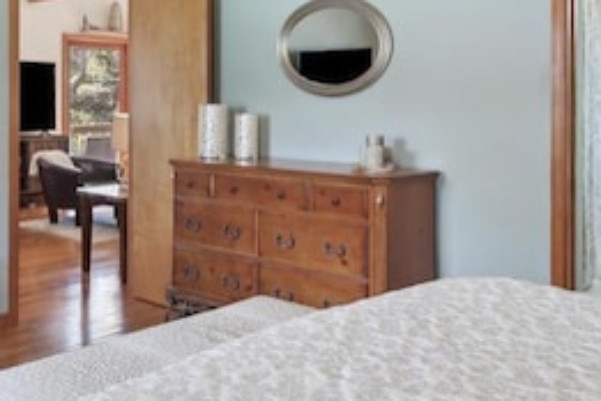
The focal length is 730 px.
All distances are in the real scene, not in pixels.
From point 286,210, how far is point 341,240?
1.15 ft

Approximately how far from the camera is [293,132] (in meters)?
4.04

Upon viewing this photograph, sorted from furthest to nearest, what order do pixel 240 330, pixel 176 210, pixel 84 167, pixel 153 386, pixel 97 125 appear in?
1. pixel 97 125
2. pixel 84 167
3. pixel 176 210
4. pixel 240 330
5. pixel 153 386

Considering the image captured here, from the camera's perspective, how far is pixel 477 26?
3161mm

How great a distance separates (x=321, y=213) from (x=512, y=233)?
0.85 m

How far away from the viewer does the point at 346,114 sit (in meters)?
3.76

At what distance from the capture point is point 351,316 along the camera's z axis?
1756 millimetres

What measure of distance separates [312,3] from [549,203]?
1661mm

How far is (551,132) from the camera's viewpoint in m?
2.96

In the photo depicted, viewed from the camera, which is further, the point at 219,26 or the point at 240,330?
the point at 219,26

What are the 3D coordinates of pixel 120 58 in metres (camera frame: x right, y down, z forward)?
(-2.28, -1.85, 9.51)

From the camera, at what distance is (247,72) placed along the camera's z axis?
425 cm

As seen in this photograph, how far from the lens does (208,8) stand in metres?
4.25

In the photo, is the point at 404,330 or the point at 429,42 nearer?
the point at 404,330

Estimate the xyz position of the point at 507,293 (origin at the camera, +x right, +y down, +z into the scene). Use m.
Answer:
(0.56, 0.24, 1.94)

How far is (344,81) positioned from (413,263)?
3.40 feet

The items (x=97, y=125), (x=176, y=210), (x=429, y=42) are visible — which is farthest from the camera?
(x=97, y=125)

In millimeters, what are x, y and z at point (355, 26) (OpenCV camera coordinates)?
(288, -895, 3652)

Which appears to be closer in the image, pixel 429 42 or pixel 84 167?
pixel 429 42

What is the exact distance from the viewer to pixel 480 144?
3228mm

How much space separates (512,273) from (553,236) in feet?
0.89

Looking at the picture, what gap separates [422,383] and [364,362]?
14 cm

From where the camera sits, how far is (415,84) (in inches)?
135
